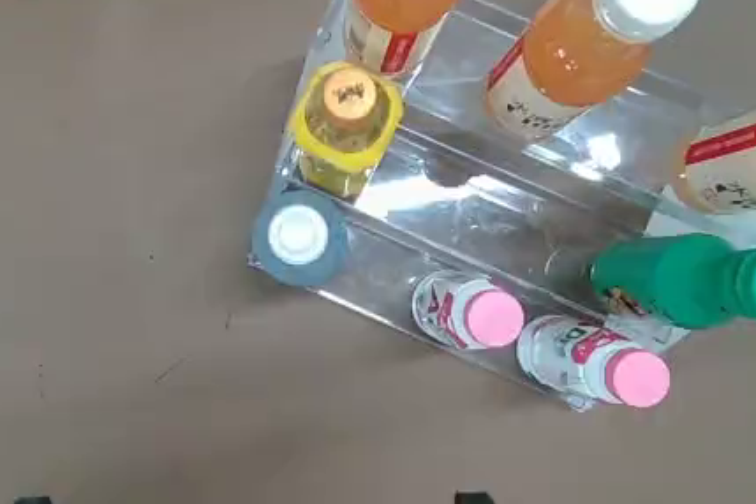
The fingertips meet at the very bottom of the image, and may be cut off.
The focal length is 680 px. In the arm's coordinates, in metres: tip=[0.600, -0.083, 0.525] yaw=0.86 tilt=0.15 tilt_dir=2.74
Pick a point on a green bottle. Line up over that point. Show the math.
Green bottle: at (689, 279)
Where the gripper would land: (316, 331)
Error right in the image ≈ 0.246 m
Error up in the image ≈ 0.050 m
Image right, in the arm's axes = (cos(yaw), sin(yaw)) = (cos(0.86), sin(0.86)) = (0.652, 0.758)
Image up, in the arm's axes = (-sin(yaw), cos(yaw)) = (-0.758, 0.652)
Move = error right × image right + error up × image up = 0.246 × (0.652, 0.758) + 0.050 × (-0.758, 0.652) = (0.122, 0.219) m
Goal = tip + move = (0.600, -0.083) + (0.122, 0.219) = (0.722, 0.136) m
Distance to move = √(0.122² + 0.219²) = 0.251 m
Lined up before moving (within 0.02 m)? 0.251 ≥ 0.02, so no
